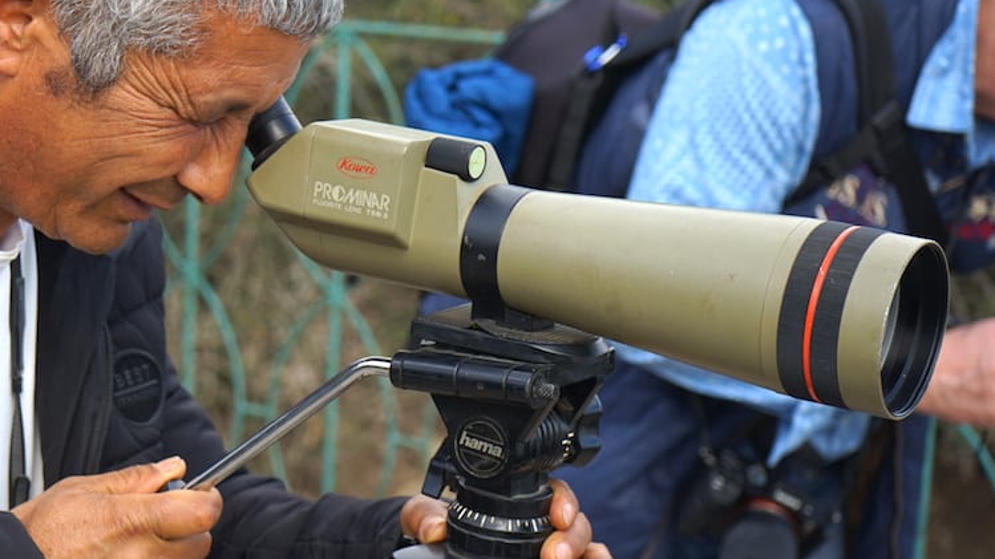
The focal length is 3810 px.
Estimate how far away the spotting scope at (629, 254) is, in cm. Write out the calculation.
Endpoints: (246, 183), (943, 337)
Real size ~ 34.8 cm
Size in pixels = sqrt((943 - 246)**2 + (337 - 183)**2) = 714 px
Depth = focal length * real size / size in pixels = 3810 * 34.8 / 714 = 185.7 cm
